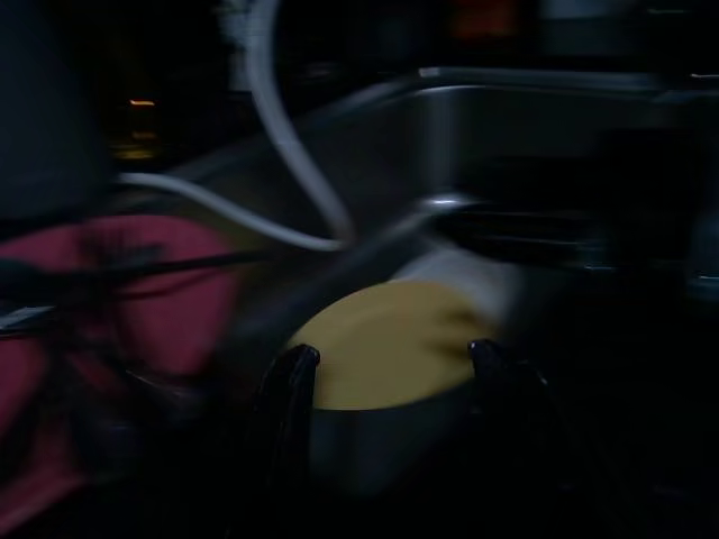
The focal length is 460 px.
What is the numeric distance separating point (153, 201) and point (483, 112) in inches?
15.75

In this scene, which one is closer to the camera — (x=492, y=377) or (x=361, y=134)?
(x=492, y=377)

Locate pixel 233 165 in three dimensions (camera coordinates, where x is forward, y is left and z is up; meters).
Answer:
(0.428, 0.120, 0.100)

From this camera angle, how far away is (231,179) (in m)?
0.43

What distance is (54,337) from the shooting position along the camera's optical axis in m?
0.16

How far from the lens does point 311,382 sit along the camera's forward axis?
0.288ft

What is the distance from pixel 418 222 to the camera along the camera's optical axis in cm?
61.7

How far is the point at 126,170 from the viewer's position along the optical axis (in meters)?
0.39

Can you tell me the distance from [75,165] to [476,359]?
1.170ft

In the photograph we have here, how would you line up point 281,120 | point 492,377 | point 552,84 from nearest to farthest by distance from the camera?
point 492,377
point 281,120
point 552,84

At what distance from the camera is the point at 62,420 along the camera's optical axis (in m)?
0.15

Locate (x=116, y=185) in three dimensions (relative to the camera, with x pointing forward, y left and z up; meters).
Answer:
(0.373, 0.201, 0.071)

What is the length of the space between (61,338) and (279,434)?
0.441 feet

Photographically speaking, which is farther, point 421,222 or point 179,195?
point 421,222

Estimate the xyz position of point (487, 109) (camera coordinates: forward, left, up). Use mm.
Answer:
(562, -158, 202)

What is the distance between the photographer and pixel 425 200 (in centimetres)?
63.0

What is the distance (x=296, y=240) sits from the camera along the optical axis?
1.429 feet

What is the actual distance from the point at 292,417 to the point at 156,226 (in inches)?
8.26

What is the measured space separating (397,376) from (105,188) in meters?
0.33

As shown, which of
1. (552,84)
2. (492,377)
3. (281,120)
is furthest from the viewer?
(552,84)

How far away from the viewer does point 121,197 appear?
383 millimetres
